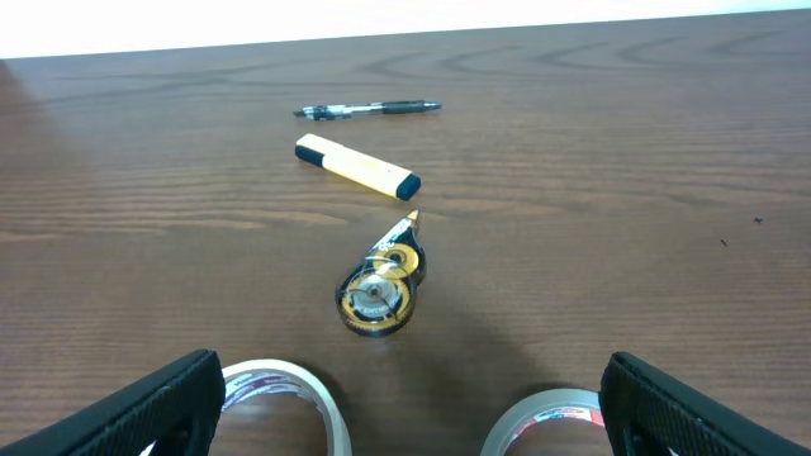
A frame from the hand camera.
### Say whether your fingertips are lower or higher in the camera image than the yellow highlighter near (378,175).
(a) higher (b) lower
(b)

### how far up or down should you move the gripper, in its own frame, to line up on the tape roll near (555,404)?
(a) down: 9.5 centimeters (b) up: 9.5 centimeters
(a)

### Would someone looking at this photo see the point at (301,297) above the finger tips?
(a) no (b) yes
(b)

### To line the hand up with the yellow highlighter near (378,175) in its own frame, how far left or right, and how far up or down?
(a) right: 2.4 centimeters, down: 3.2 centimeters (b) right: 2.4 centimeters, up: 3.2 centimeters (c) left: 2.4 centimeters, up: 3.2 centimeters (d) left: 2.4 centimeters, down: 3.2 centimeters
(d)

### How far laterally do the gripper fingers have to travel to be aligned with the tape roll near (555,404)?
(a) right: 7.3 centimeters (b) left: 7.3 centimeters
(a)

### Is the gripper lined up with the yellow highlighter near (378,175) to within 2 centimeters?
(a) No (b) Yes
(a)

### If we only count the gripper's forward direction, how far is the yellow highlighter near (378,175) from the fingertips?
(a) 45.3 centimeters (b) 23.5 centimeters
(b)

